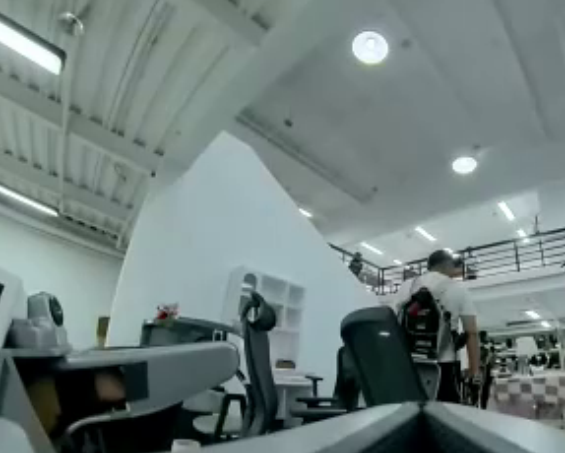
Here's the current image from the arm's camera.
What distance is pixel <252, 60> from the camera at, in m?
Maybe 1.852m.

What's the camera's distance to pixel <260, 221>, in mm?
Maybe 4192mm.

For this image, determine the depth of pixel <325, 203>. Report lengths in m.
Close to 9.307m.

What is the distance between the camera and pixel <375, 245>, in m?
Approximately 9.382m.

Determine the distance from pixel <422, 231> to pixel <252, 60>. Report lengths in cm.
I'd say 818.2cm.

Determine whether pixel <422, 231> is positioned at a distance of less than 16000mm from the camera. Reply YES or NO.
YES

